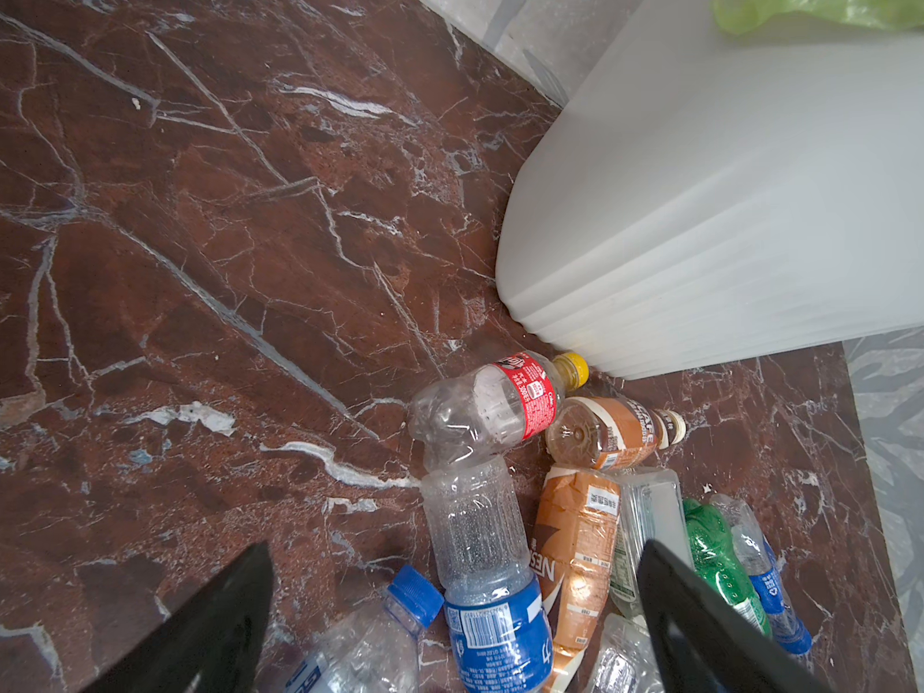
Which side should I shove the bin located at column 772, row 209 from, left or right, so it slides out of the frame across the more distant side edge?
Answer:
Right
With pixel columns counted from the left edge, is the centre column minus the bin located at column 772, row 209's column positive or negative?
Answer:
Negative
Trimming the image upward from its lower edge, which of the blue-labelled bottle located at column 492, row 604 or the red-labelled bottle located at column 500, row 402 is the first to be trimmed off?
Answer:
The blue-labelled bottle
